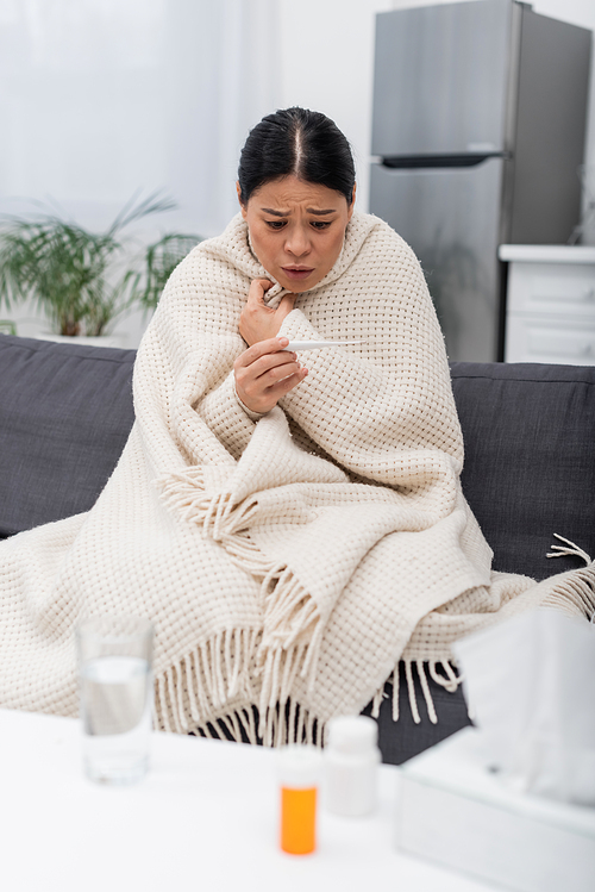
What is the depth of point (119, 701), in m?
0.797
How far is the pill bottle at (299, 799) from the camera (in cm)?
70.4
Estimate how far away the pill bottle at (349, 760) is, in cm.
74.6
